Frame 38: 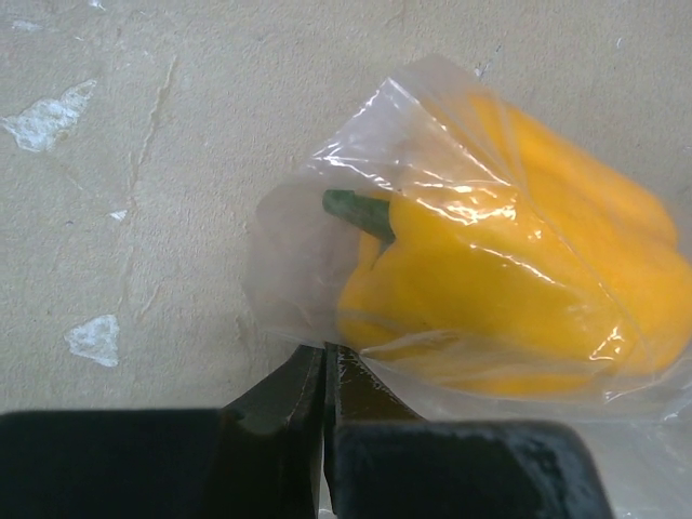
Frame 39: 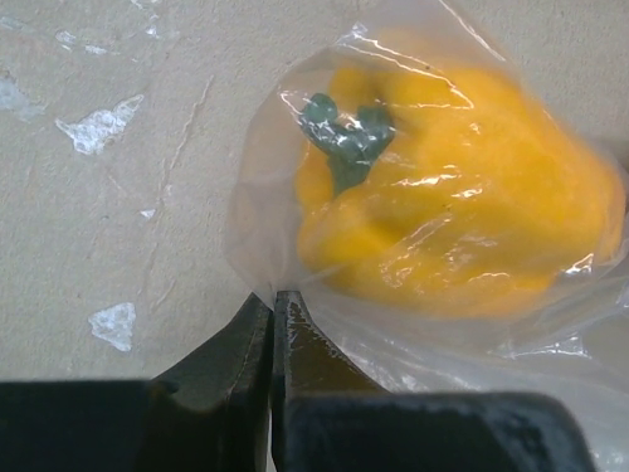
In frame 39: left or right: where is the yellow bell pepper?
Right.
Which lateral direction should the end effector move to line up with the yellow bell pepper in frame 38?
Right.
